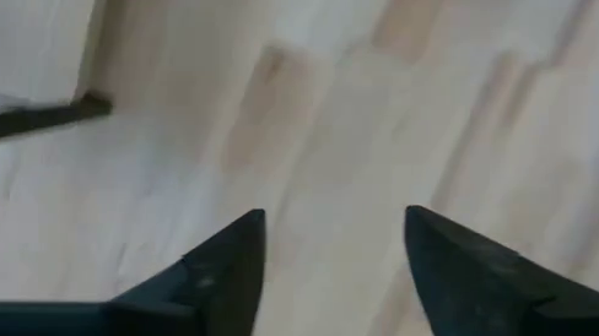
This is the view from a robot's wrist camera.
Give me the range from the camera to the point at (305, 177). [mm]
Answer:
242 millimetres
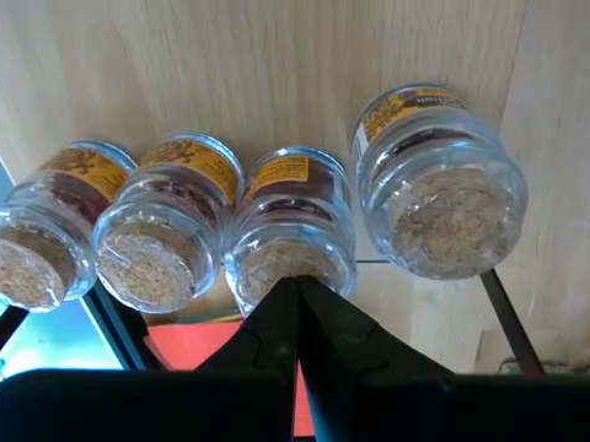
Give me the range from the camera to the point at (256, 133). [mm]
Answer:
144 millimetres
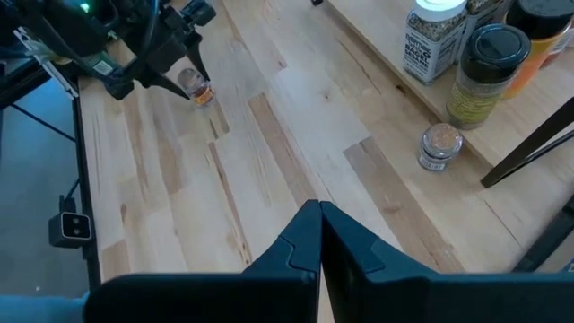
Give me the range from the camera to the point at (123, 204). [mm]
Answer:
471 millimetres
